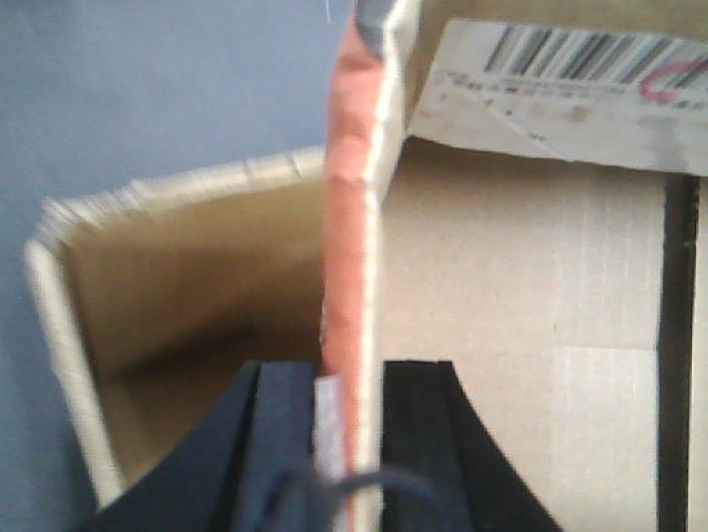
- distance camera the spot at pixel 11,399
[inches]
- Close to 18.9 in.
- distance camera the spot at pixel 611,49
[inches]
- Close to 5.3 in.
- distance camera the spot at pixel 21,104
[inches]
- Close to 21.9 in.
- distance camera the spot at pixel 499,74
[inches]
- Close to 5.8 in.
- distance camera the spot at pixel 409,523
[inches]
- Close to 3.0 in.
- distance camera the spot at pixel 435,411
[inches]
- Close to 3.7 in.
